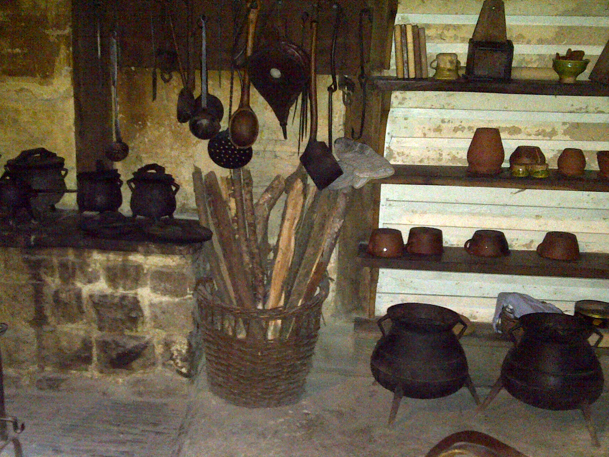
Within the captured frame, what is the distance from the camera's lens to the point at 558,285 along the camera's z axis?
431 centimetres

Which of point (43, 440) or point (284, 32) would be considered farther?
point (284, 32)

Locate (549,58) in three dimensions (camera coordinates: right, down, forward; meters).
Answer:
(1.31, -0.91, 4.01)

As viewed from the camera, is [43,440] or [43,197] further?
[43,197]

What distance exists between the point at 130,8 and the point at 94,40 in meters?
0.27

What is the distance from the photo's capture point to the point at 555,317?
370cm

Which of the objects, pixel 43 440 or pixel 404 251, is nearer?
pixel 43 440

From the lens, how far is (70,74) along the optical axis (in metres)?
4.05

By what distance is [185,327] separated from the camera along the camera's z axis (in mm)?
3778

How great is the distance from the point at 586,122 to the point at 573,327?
3.91 feet

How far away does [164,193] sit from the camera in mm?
3879

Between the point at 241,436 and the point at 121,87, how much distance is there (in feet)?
6.69

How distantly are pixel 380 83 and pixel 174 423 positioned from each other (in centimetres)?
199

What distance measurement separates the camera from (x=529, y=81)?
150 inches

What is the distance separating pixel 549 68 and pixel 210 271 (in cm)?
211

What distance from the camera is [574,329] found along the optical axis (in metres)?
3.63

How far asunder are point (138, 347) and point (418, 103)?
2032 millimetres

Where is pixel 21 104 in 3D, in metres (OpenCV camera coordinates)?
(-1.62, -0.71, 4.12)

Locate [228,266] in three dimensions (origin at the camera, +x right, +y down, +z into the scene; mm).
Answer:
(-399, 197, 3806)

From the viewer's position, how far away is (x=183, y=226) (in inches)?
152

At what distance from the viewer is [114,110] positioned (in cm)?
413
